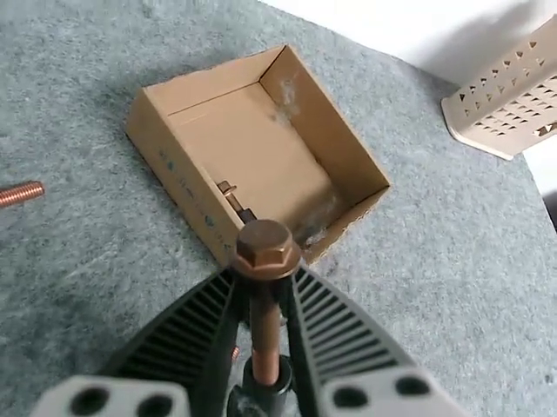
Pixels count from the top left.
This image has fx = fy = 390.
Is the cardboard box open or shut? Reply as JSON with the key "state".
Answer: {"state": "open"}
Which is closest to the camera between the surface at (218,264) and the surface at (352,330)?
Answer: The surface at (352,330)
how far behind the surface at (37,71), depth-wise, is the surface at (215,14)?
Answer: ~11.8 centimeters
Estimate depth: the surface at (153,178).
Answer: ~28.5 centimeters
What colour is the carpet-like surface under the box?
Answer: Mottled grey
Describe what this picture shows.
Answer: A gripper with dark ribbed fingers holds a hex-headed bolt above a grey surface, with a small box, another threaded piece and a perforated plastic item nearby.
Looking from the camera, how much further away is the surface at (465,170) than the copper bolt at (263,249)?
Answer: ~40.7 centimeters
